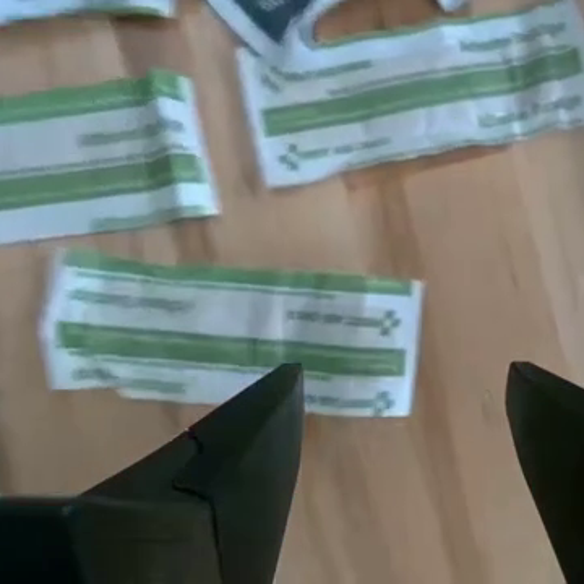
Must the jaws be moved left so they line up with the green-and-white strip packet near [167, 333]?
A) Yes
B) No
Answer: A
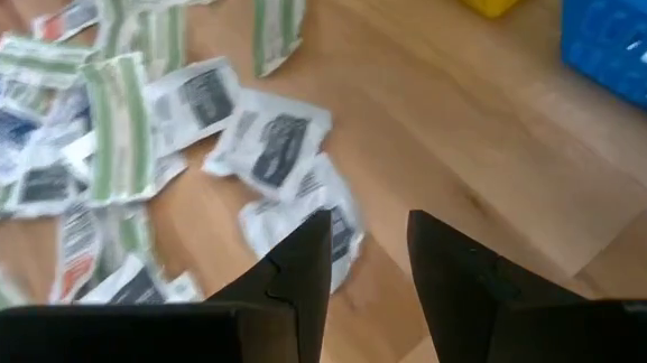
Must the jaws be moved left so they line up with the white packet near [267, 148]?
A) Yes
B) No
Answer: A
